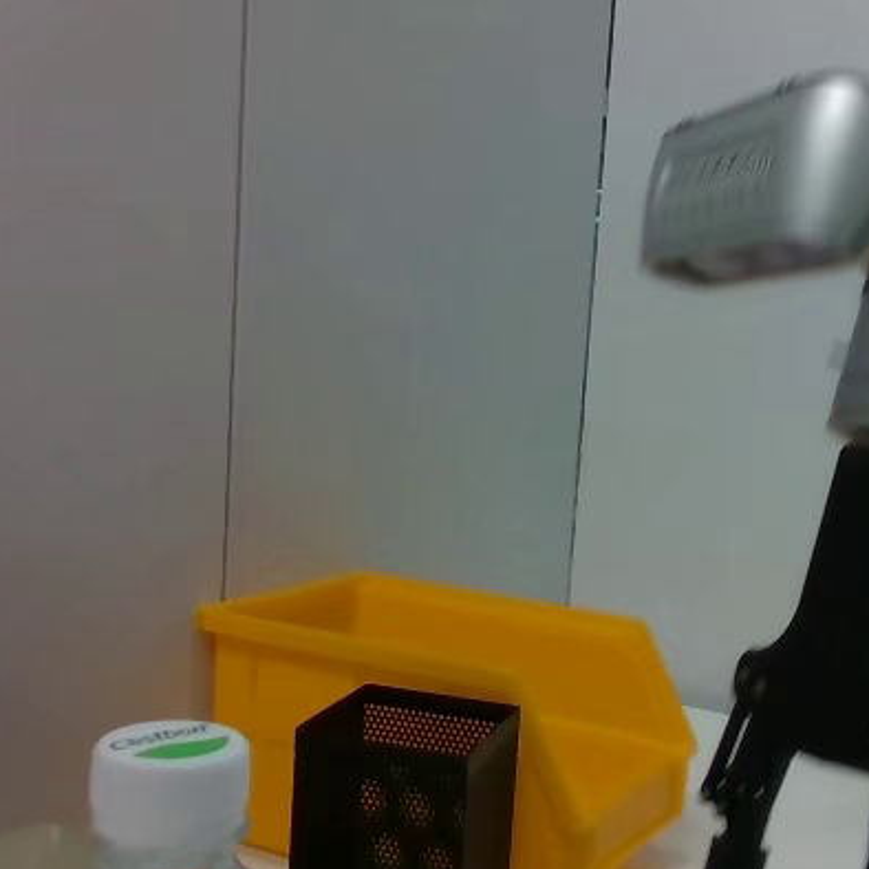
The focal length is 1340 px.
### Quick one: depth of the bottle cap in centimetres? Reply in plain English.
Estimated at 26.6 centimetres.

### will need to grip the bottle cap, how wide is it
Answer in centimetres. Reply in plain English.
About 3.1 centimetres.

